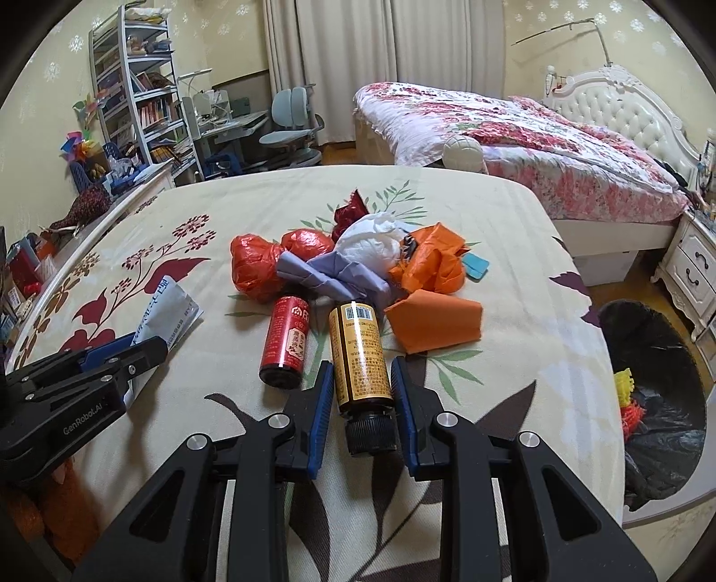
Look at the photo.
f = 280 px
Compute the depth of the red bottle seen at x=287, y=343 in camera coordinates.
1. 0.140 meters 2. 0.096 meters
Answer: 1. 0.140 meters
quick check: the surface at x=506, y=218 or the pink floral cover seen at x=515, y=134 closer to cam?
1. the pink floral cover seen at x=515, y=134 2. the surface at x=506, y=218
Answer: 2. the surface at x=506, y=218
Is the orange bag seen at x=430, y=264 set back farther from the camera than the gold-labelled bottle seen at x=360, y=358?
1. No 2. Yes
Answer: 2. Yes
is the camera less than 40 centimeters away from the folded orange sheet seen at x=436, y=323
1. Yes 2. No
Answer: 1. Yes
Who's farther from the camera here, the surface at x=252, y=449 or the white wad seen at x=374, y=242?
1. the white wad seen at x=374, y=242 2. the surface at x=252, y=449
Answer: 1. the white wad seen at x=374, y=242
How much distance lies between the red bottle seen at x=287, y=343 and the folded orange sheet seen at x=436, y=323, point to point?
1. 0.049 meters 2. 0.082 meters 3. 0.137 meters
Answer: 2. 0.082 meters
